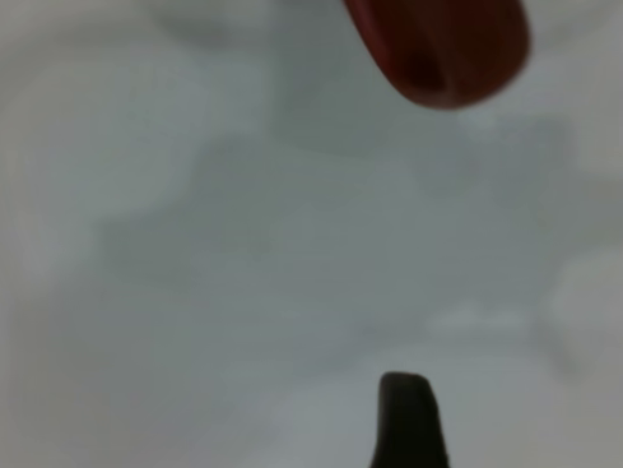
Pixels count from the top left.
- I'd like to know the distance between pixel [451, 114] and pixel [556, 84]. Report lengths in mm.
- about 31 mm
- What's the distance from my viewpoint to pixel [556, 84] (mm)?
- about 220 mm
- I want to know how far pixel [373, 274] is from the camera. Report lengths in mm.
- about 229 mm
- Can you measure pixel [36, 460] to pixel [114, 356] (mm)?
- about 40 mm
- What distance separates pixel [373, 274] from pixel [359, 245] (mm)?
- about 11 mm
